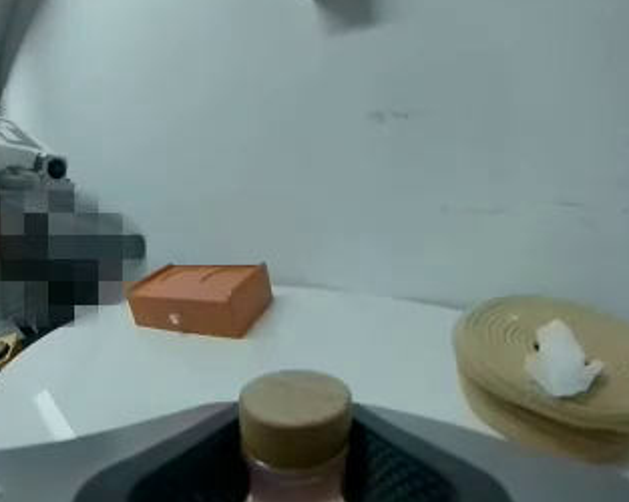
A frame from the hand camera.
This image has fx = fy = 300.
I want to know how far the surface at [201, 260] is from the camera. 32.4 in
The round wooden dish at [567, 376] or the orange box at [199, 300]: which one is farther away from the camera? the orange box
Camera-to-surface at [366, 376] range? 14.3 in
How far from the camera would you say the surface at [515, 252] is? 16.9 in
